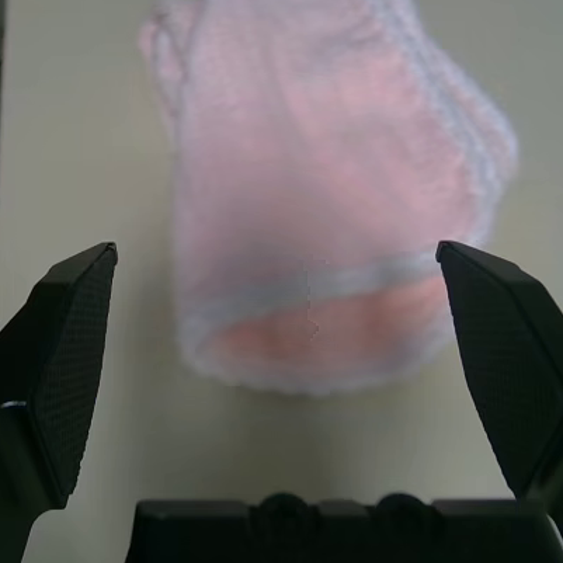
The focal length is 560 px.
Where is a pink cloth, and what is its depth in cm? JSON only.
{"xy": [339, 148], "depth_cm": 22.6}
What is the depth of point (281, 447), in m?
0.177
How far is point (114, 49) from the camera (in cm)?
26.6
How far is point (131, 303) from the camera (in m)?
0.199
